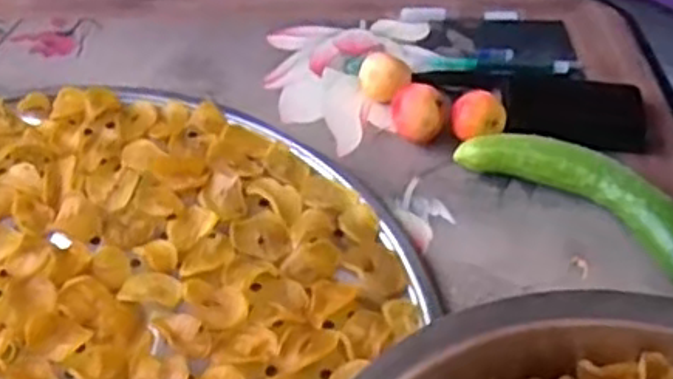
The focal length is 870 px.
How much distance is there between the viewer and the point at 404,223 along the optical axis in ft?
1.965

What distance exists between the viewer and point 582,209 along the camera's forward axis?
612mm

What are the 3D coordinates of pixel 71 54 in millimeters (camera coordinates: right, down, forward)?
(-229, -117, 740)

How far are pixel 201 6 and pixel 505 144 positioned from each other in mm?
333

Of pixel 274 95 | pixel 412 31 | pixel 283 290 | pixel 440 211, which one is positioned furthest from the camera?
pixel 412 31

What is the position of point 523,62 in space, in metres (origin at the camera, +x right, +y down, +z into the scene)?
(0.158, -0.107, 0.737)

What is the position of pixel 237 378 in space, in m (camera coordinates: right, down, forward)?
(-0.056, 0.107, 0.491)

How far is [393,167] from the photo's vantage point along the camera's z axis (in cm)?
64.7

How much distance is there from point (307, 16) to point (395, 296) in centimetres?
34.1

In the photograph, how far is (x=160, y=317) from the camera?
1.719ft

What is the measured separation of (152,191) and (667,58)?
5.339 ft

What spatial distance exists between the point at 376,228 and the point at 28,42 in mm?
374

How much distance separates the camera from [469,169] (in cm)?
63.7

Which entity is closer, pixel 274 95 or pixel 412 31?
pixel 274 95

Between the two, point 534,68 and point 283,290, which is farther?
point 534,68

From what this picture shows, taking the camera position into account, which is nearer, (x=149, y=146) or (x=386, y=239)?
(x=386, y=239)

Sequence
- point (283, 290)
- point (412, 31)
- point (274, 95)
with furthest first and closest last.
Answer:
1. point (412, 31)
2. point (274, 95)
3. point (283, 290)

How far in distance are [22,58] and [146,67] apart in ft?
0.362

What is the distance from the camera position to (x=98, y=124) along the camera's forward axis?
0.659 metres

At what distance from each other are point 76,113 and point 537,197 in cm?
35.5

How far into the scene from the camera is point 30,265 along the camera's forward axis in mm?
548

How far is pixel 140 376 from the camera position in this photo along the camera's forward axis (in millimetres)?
495

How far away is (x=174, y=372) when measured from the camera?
1.627 ft
